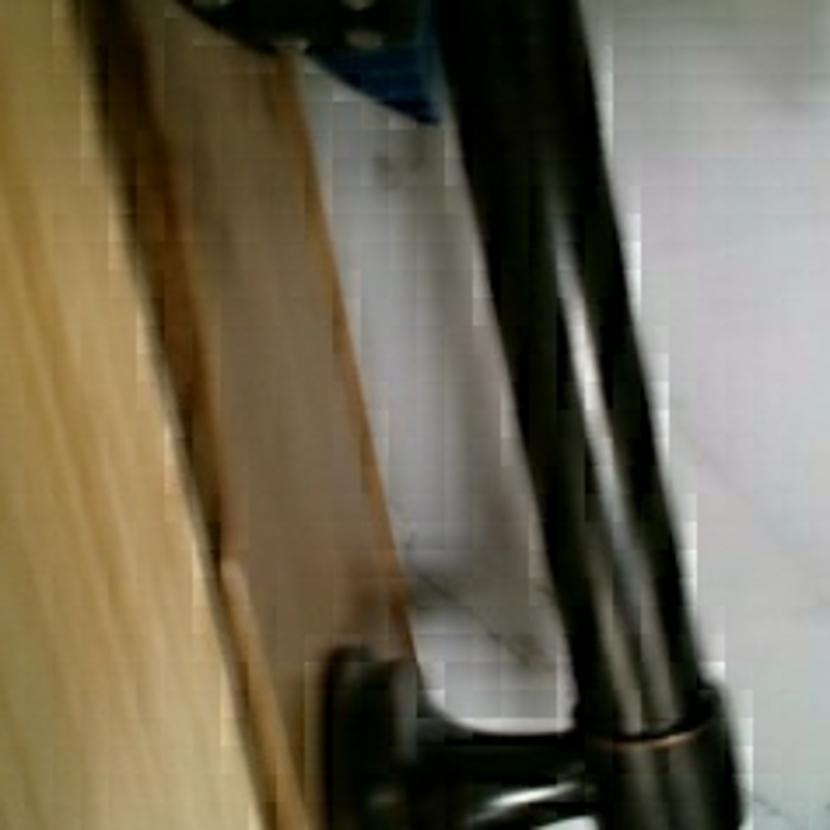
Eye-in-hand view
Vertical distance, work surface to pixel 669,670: 99 mm
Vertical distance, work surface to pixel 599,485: 99 mm
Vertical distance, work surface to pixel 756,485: 0 mm
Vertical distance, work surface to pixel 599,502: 99 mm
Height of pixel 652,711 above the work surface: 100 mm
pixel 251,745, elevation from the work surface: 131 mm
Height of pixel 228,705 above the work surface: 133 mm
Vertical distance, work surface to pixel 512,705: 0 mm
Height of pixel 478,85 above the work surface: 97 mm
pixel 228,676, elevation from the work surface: 133 mm
